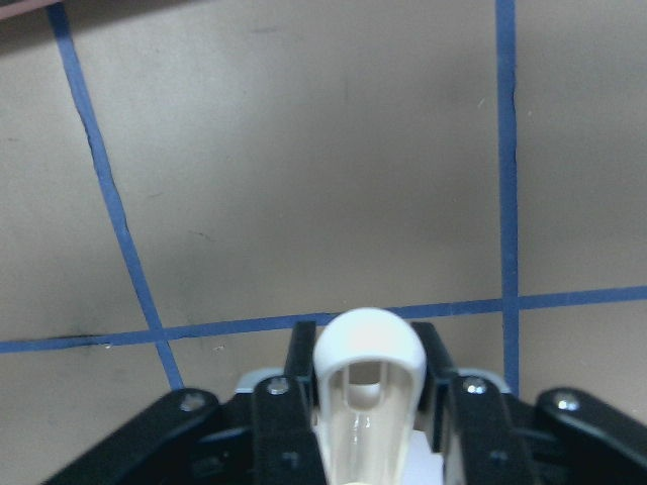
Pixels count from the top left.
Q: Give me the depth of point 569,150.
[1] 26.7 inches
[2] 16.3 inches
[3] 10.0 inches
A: [3]
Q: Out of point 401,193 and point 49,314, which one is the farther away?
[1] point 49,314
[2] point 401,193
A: [1]
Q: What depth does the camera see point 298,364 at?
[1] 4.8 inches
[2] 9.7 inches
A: [1]
